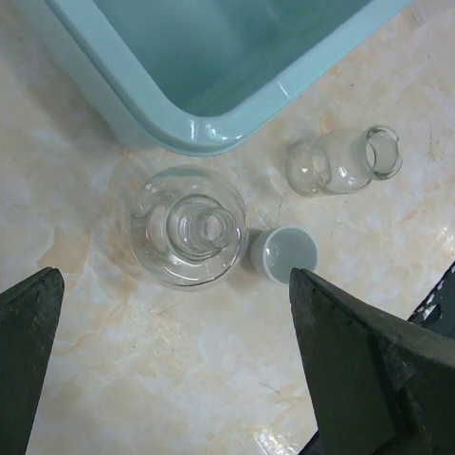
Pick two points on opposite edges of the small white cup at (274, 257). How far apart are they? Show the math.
Actual span: about 4.6 cm
Edge pixels: (254, 269), (310, 237)
Span in pixels = sqrt((310 - 254)^2 + (269 - 237)^2) = 64 px
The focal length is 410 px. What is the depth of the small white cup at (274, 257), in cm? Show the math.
Distance from the camera = focal length * actual span / span in pixels = 410 * 4.6 / 64 = 29.5 cm
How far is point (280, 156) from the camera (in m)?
0.325
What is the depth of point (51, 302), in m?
0.137
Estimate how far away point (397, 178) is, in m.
0.357
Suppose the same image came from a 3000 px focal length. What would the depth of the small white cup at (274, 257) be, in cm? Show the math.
Distance from the camera = focal length * actual span / span in pixels = 3000 * 4.6 / 64 = 215.6 cm
